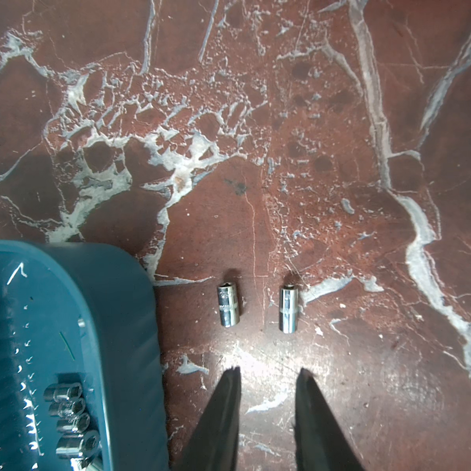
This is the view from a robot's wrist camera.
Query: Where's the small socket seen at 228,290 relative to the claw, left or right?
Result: Left, as far as I can tell.
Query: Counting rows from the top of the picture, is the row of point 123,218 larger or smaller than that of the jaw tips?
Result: The row number is smaller for point 123,218.
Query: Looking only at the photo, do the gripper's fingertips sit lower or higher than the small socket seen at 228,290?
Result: The gripper's fingertips are lower in the photo.
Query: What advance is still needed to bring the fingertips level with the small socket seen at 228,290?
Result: The small socket seen at 228,290 is 7.4 cm ahead.
